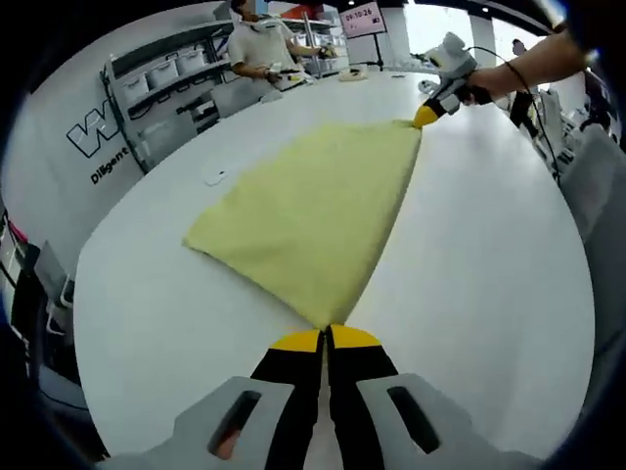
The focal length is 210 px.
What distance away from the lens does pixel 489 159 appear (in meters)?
0.222

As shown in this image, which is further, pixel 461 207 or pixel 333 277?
pixel 461 207

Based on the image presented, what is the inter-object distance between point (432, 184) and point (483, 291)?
0.133 metres

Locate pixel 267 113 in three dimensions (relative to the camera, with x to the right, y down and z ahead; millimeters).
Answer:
(-182, -435, 638)

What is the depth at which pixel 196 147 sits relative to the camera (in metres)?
0.577

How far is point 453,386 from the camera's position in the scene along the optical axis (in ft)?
0.265

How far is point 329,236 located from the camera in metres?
0.173

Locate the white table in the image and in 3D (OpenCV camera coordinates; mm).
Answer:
(489, 255), at (147, 17, 132)

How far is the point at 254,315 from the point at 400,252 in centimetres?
12.4

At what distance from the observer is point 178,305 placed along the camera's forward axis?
0.533ft

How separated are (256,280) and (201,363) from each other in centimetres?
8.6

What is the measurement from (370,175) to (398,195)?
0.044 metres

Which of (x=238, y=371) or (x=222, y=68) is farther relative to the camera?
(x=222, y=68)

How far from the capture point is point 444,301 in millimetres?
120

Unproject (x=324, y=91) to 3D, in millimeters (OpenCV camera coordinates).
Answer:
(27, -625, 754)

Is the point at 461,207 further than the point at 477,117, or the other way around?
the point at 477,117

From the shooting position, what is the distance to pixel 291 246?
0.557ft

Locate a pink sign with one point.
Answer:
(361,17)

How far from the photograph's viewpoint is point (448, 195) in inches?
7.41
